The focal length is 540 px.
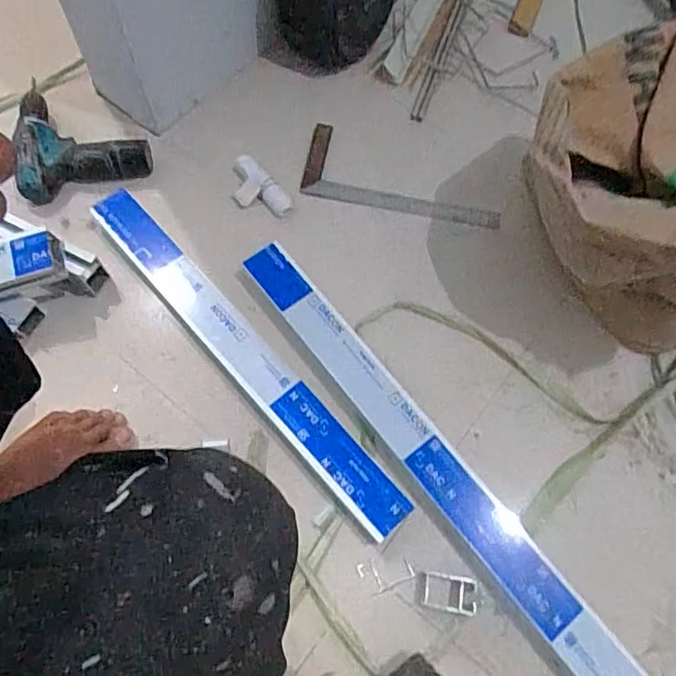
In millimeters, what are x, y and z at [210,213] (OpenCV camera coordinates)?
(-193, -188, 815)

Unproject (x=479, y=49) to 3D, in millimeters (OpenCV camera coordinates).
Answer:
(235, -481, 902)

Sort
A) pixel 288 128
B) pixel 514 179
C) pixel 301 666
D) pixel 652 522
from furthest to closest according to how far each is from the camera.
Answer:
pixel 288 128 > pixel 514 179 > pixel 652 522 > pixel 301 666

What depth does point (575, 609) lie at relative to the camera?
1.889 ft

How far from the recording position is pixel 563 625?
569mm

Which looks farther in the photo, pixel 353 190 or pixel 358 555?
pixel 353 190

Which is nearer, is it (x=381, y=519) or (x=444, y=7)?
(x=381, y=519)

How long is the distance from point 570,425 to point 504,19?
2.220ft

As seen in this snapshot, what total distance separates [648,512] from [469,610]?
0.831ft

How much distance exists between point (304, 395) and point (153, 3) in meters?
0.500

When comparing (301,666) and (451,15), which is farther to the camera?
(451,15)

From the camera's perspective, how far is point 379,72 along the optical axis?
86.7 cm

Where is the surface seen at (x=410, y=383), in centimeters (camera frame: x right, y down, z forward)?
(9.6, 6.0, 71.3)

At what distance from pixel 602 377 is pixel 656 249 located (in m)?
0.245

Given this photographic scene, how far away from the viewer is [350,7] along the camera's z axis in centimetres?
88.5

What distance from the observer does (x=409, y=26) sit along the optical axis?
92.7 cm

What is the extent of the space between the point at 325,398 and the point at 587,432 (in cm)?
33.6

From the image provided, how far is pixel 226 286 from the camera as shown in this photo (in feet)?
2.471

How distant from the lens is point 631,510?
25.59 inches

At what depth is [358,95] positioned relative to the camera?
857 millimetres

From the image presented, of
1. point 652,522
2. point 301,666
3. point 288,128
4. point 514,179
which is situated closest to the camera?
point 301,666

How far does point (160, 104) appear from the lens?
85.9 cm

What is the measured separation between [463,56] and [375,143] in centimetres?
20.9
